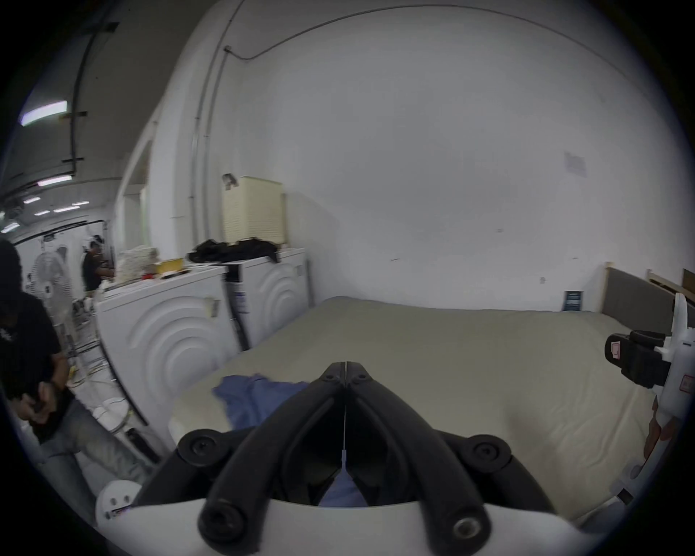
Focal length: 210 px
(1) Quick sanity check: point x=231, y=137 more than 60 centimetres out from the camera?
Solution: yes
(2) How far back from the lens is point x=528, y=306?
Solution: 96.8 centimetres
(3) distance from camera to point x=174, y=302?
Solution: 55.2 centimetres
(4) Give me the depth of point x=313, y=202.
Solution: 138.0 centimetres
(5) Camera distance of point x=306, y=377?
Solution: 60.6 centimetres
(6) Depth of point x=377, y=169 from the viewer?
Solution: 116.8 centimetres
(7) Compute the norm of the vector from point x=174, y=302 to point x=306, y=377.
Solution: 53.4 centimetres
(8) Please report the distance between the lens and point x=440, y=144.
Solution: 98.5 centimetres
